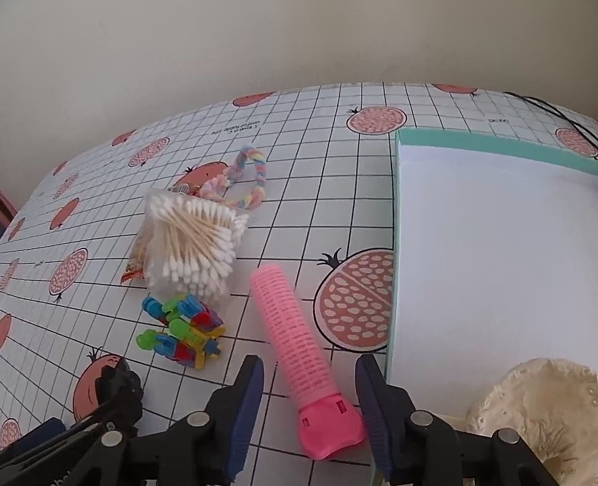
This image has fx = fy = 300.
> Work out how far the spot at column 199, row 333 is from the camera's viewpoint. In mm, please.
about 144 millimetres
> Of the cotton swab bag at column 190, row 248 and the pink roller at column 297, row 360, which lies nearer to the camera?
the pink roller
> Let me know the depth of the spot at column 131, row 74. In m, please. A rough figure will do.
about 0.47 metres
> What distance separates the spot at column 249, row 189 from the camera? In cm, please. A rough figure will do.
about 26 centimetres
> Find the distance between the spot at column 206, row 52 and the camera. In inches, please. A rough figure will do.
about 17 inches
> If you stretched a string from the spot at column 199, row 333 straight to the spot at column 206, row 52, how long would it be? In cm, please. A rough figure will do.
about 50 centimetres
